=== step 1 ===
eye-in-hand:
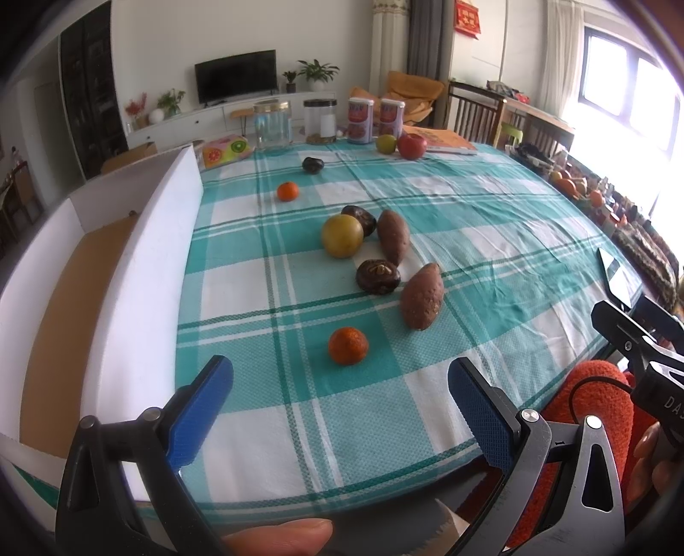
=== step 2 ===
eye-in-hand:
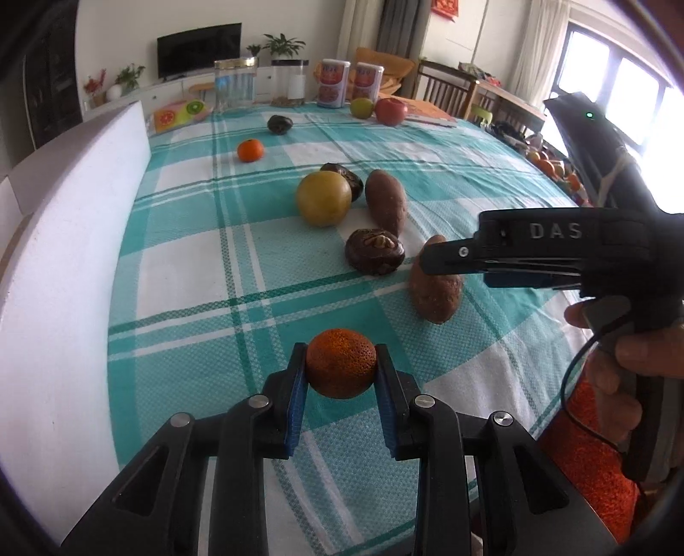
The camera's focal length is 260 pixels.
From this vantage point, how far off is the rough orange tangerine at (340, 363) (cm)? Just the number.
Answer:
10.2
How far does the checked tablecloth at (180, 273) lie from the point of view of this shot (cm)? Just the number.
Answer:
17.9
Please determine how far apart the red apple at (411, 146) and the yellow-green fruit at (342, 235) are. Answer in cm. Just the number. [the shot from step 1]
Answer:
38.4
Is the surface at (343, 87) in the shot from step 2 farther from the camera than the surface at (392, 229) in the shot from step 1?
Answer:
yes
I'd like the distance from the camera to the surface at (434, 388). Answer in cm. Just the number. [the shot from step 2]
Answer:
15.0
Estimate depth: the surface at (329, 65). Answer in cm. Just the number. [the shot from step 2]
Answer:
42.8
